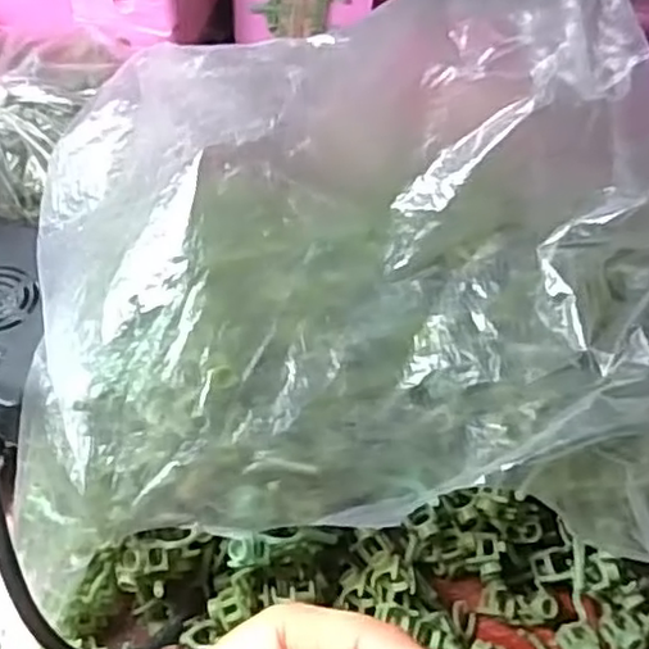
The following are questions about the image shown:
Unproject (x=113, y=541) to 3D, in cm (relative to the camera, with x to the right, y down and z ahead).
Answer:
(-6.3, 6.5, 23.1)

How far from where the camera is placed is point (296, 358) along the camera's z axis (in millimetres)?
240

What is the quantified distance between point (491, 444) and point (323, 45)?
0.417 ft

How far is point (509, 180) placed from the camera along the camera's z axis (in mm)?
251

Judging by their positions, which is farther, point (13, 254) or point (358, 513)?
point (13, 254)

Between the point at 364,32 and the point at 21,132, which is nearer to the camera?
the point at 364,32

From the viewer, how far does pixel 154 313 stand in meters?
0.226

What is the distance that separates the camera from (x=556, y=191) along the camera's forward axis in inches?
10.08

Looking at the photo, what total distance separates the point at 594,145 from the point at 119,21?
0.229 metres

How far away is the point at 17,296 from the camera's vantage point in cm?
28.2

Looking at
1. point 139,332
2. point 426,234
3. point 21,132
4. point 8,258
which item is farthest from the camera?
point 21,132

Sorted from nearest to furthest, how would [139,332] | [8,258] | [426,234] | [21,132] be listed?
[139,332] < [426,234] < [8,258] < [21,132]

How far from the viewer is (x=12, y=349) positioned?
0.268 metres

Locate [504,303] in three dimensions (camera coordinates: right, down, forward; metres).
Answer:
(0.056, -0.007, 0.272)

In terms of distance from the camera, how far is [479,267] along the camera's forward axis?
0.262 meters

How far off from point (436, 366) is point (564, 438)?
4.1cm

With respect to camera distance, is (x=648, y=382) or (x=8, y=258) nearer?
(x=648, y=382)

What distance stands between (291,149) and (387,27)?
1.83 inches

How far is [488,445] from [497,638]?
2.94 inches

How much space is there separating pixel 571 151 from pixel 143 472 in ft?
0.509

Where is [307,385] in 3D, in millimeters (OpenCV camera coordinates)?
(-6, 18, 237)

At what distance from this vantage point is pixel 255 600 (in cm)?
26.0

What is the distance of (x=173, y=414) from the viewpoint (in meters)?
0.225
